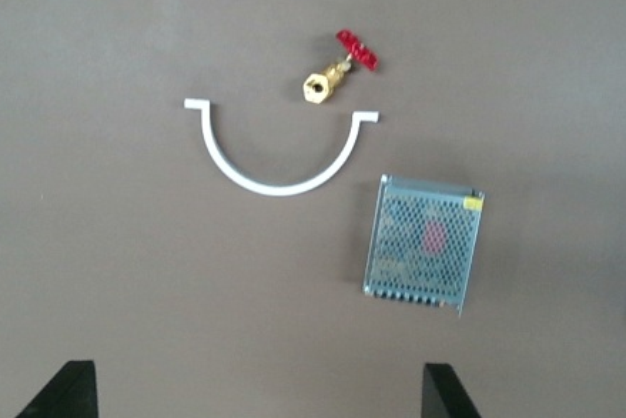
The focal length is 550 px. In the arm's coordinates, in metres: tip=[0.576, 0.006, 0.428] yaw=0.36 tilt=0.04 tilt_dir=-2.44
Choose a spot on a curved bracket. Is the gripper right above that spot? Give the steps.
Curved bracket: at (275, 191)
Where the gripper would land: (302, 200)
Error right in the image: about -0.026 m
Error up in the image: about 0.012 m
Image right, in the arm's axes = (cos(yaw), sin(yaw)) = (cos(0.36), sin(0.36)) = (0.936, 0.352)
Image up, in the arm's axes = (-sin(yaw), cos(yaw)) = (-0.352, 0.936)
Move = error right * image right + error up * image up = -0.026 * (0.936, 0.352) + 0.012 * (-0.352, 0.936) = (-0.029, 0.002) m
New position = tip + move = (0.576, 0.006) + (-0.029, 0.002) = (0.547, 0.008) m
Distance to move = sqrt((-0.029)^2 + 0.002^2) = 0.029 m
Lined up (within 0.02 m)? 0.029 >= 0.02, so no
